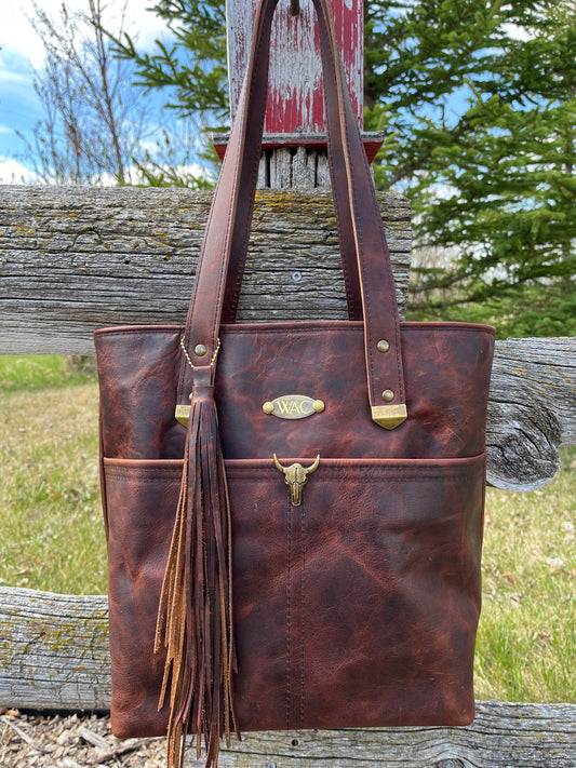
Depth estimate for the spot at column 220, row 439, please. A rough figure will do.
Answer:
62 centimetres.
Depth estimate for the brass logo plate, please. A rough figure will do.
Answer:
61 centimetres.
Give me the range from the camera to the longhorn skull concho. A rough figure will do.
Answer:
60 centimetres.
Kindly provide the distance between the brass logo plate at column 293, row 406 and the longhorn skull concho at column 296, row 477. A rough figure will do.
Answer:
6 centimetres.
